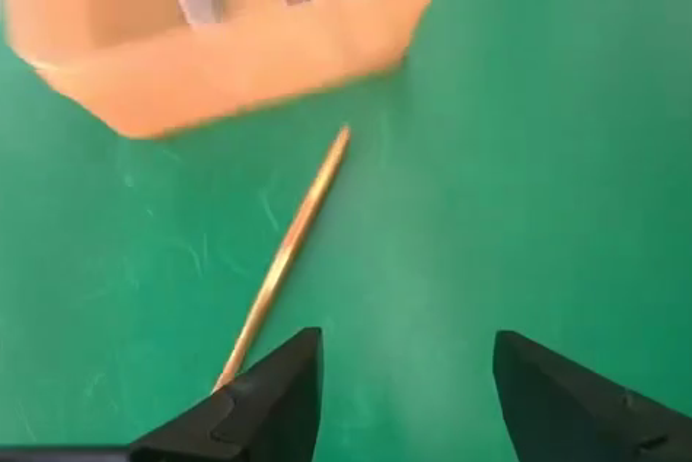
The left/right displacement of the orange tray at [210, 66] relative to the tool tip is 3 inches to the left.
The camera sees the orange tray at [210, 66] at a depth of 8 inches.
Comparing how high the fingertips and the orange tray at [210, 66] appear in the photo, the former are lower.
